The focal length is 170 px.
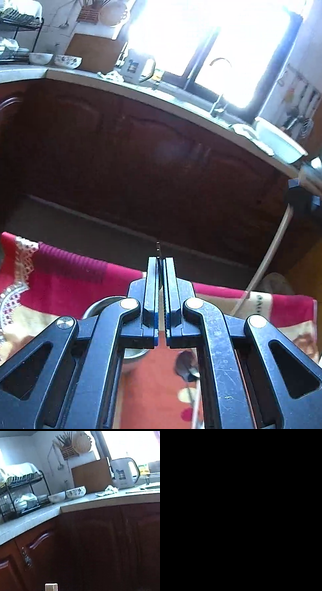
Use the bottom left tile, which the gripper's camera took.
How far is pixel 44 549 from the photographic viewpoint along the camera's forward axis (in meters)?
0.968

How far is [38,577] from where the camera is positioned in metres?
0.901

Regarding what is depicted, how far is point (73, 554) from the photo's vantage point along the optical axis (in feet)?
3.795

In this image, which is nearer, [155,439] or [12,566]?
[12,566]

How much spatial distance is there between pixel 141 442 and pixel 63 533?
1016mm

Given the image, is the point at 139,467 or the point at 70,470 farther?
the point at 70,470

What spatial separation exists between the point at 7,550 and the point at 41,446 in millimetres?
1320

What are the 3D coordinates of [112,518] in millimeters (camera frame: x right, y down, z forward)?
(178, 34, 927)

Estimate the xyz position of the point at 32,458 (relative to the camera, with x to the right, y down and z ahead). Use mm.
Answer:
(-472, -588, 1723)

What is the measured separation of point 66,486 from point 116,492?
2.499 ft

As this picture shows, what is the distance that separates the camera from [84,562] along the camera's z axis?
1.124 metres

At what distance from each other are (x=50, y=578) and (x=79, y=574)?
28.0 centimetres

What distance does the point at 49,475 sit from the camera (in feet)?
5.827

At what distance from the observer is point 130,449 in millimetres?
1385

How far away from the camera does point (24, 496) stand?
1309 mm

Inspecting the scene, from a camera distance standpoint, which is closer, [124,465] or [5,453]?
[124,465]

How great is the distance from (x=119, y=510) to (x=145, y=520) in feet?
0.493

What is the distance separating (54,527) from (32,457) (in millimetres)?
1018

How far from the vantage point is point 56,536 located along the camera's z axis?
1.063 m

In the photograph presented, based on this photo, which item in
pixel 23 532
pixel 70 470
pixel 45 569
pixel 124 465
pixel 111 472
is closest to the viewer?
pixel 23 532

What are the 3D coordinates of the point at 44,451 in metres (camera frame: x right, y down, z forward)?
(-0.336, -0.654, 1.723)

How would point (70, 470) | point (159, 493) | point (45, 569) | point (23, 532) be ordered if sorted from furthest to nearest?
point (70, 470), point (45, 569), point (23, 532), point (159, 493)

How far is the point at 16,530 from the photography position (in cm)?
80.8
